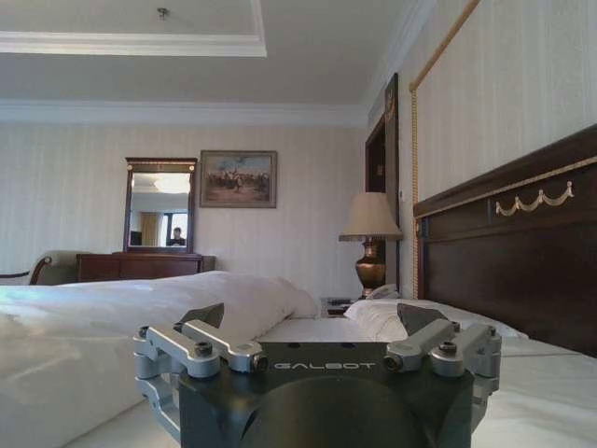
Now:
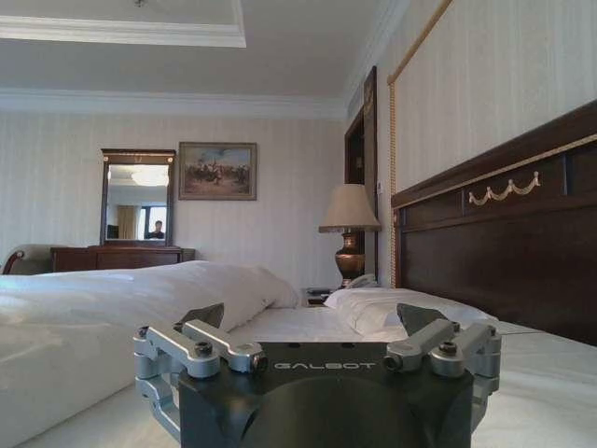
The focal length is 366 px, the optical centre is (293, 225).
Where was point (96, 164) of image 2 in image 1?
[121, 172]
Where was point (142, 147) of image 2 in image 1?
[164, 156]
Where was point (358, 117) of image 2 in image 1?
[379, 124]
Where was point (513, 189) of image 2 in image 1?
[544, 199]
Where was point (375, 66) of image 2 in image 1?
[396, 73]
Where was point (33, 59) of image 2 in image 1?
[63, 72]
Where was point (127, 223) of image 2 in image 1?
[149, 230]
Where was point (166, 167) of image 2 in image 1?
[188, 175]
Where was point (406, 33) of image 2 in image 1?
[428, 39]
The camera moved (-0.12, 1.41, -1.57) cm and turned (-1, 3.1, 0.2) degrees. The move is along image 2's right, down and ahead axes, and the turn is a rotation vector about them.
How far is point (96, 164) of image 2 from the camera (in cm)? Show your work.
Match in image 1: (121, 172)
Lens distortion: small
Without the rotation = (121, 172) rotated by (1, -3.1, -0.2) degrees = (95, 165)
Shift in x = 95 - 96 = -1 px, too small to triangulate
Depth by eye ~ 369.5 cm
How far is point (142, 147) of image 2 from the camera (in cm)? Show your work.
Match in image 1: (164, 156)
Lens distortion: small
Without the rotation = (164, 156) rotated by (1, -3.1, -0.2) degrees = (141, 148)
Shift in x = 141 - 142 = -1 px, too small to triangulate
Depth by eye ~ 373.3 cm
